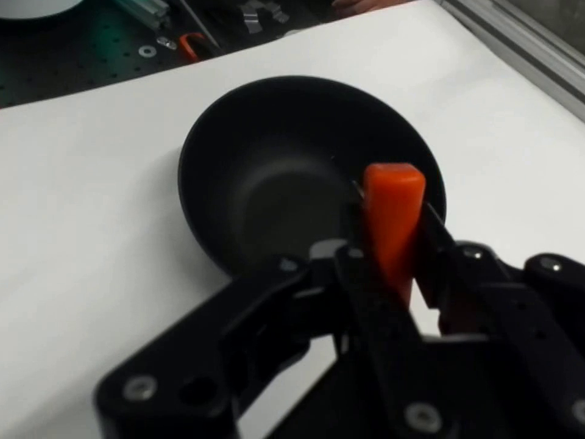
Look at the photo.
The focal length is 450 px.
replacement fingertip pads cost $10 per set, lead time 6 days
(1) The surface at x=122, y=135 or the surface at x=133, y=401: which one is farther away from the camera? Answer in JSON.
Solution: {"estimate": "surface at x=122, y=135"}
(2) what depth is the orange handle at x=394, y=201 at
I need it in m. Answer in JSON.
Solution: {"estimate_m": 0.142}
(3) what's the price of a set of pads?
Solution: $10 per set
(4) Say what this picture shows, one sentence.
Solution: A wrist-camera view of a dark gripper holding an orange object near a black bowl on a white surface.
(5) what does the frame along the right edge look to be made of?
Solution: Metal, probably aluminium
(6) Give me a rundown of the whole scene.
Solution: A black gripper is holding an orange object in front of a black bowl on a white surface. Behind that there's a dark perforated surface with some metal parts and an orange item, and a metal frame runs along the right edge. Part of someone's hand seems to be visible at the top.
